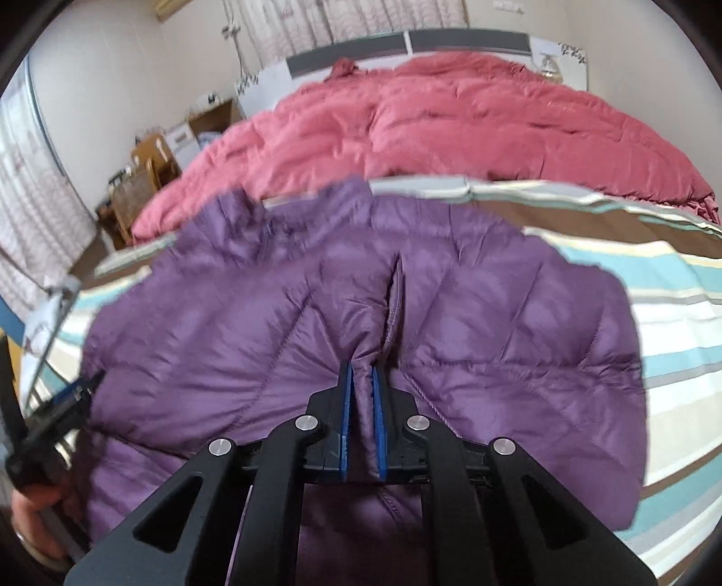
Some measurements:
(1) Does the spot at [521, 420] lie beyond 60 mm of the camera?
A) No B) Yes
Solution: B)
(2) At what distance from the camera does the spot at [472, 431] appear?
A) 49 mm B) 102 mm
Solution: B)
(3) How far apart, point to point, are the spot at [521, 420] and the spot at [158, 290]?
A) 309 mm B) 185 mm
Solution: A)
